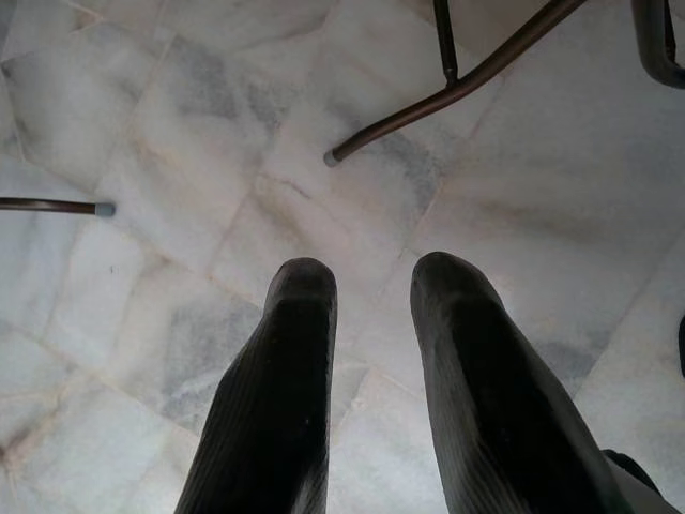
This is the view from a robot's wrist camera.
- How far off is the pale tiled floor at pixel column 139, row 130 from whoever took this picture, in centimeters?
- About 76.9 cm from the camera.
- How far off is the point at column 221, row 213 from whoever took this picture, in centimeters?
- About 71.6 cm from the camera.
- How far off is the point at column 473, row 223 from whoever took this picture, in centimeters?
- About 64.2 cm from the camera.
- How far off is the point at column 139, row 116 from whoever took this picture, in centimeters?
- About 77.2 cm from the camera.
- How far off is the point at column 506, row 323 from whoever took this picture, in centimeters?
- About 7.4 cm from the camera.
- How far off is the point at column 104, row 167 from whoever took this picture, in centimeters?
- About 77.9 cm from the camera.
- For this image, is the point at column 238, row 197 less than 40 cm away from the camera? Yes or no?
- No
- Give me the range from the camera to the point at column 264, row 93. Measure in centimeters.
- The depth is 71.3 cm.
